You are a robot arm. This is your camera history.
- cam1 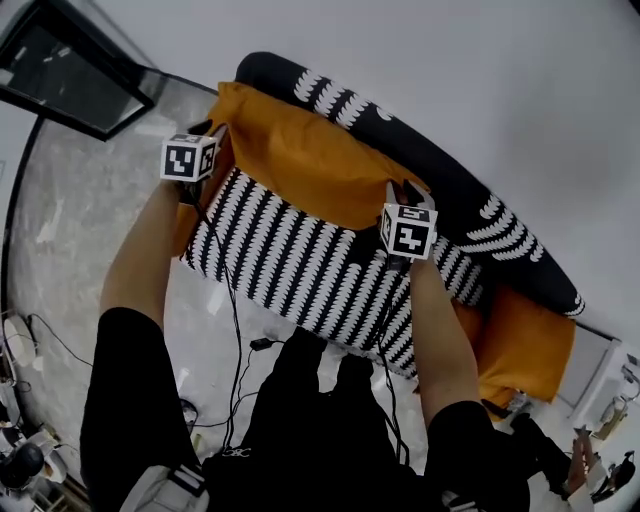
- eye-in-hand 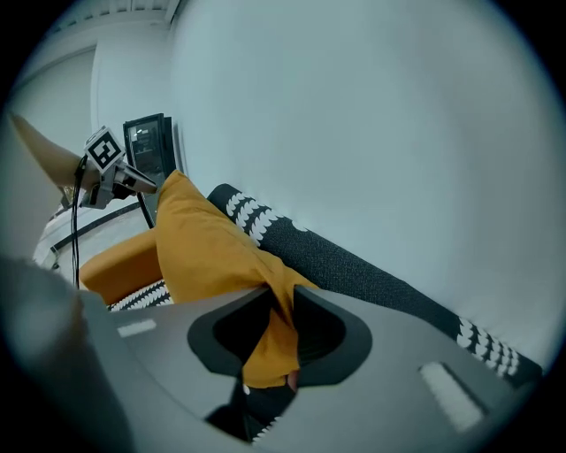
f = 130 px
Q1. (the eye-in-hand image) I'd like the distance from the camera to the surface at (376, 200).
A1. 18 centimeters

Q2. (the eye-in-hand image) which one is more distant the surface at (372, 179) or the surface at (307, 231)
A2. the surface at (307, 231)

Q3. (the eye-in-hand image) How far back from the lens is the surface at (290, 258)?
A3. 26 centimeters

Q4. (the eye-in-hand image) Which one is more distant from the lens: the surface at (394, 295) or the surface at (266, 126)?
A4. the surface at (266, 126)

